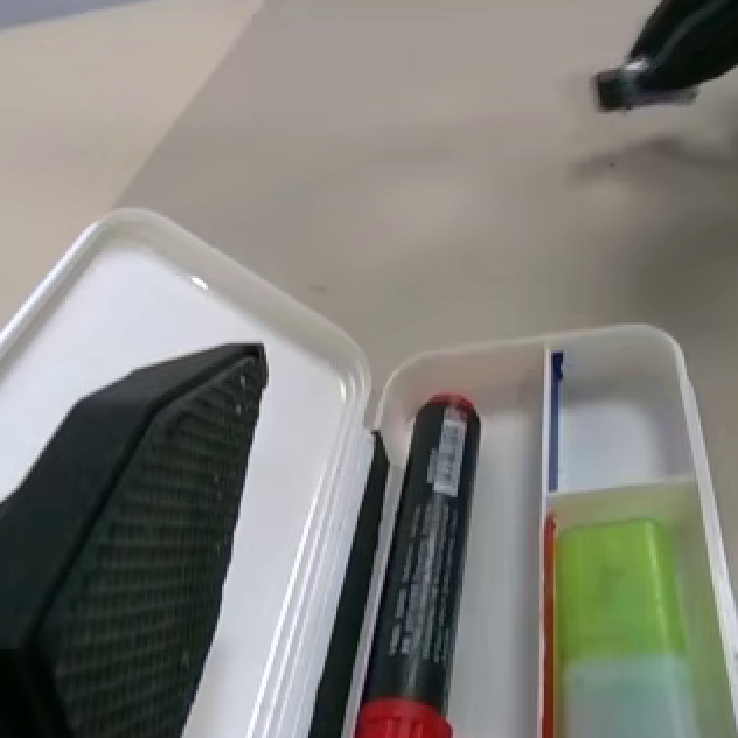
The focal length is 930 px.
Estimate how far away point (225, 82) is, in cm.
57.8
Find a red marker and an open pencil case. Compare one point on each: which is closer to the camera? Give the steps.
Red marker: pixel (400, 687), depth ≈ 19.1 cm
Open pencil case: pixel (540, 367), depth ≈ 27.6 cm
Compare the depths: 19.1 < 27.6
Closer to the camera: red marker
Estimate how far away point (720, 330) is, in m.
0.279
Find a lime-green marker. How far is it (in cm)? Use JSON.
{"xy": [629, 687], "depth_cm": 18.8}
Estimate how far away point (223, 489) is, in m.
0.090
